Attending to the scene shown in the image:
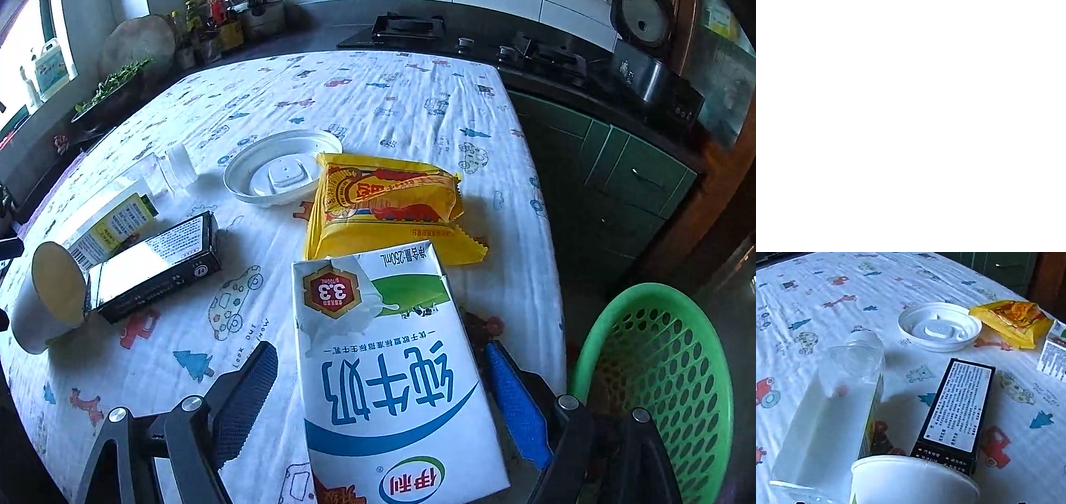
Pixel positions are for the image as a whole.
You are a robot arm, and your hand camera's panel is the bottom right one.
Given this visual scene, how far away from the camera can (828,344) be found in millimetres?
319

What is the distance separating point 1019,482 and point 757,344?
0.330 meters

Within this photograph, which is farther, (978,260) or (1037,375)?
(978,260)

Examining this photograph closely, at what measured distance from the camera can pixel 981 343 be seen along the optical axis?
33.1cm

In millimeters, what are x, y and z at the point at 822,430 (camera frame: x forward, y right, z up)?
(229, -74, -42)

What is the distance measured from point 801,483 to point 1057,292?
51.19 inches

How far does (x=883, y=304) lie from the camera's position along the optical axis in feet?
1.293

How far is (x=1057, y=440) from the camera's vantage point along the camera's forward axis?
22.8cm

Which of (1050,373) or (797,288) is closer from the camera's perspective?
(1050,373)

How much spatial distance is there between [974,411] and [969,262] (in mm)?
863

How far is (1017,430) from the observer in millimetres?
235

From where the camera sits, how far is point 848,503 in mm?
158

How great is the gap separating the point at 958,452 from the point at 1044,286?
1248 millimetres

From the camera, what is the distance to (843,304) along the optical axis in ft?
1.293

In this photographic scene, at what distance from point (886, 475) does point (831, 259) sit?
0.547 m

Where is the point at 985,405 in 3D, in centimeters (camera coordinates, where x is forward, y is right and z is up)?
(22.9, 6.1, -2.1)

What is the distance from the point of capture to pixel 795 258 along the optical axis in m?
0.591

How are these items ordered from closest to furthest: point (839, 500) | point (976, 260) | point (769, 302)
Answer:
point (839, 500) → point (769, 302) → point (976, 260)

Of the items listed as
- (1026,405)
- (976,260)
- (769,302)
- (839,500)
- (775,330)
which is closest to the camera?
(839,500)

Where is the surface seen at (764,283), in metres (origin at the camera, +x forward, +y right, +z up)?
(0.484, -0.277, 0.193)

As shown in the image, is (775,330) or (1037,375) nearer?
(1037,375)

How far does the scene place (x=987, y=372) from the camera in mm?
259

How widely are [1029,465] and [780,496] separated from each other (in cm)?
19.5
